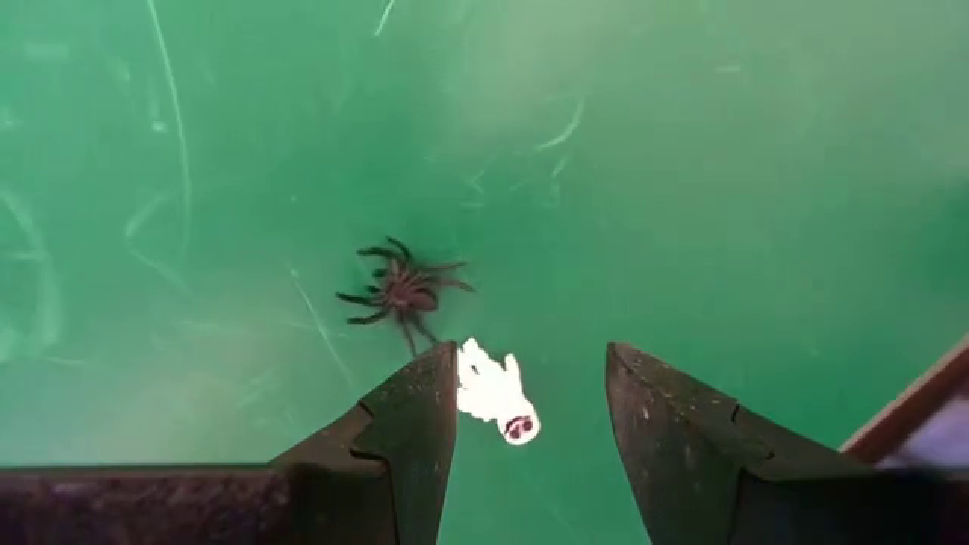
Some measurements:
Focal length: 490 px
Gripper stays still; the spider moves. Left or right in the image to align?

right

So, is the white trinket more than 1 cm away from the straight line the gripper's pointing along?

yes

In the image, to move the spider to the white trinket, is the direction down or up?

down

